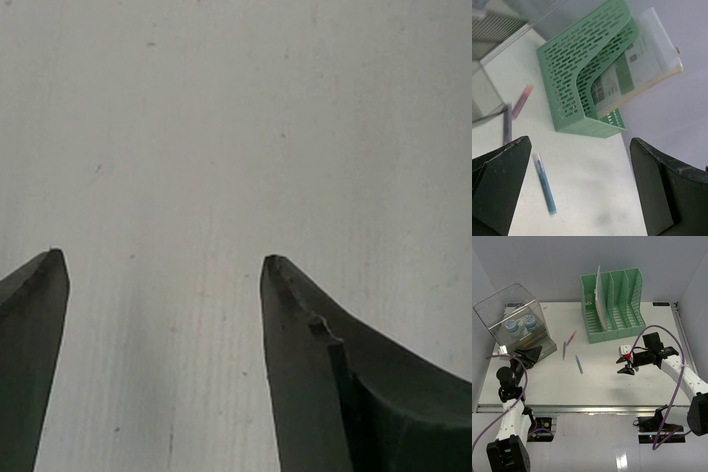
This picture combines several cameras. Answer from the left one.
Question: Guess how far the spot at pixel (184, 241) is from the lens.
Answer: 28.6 cm from the camera.

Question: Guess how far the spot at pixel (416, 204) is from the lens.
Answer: 30.9 cm from the camera.

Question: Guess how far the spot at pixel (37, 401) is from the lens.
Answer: 12.6 cm from the camera.

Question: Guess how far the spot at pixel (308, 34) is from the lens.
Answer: 31.0 cm from the camera.

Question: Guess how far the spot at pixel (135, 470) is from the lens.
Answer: 27.0 cm from the camera.

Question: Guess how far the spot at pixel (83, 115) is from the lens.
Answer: 28.4 cm from the camera.

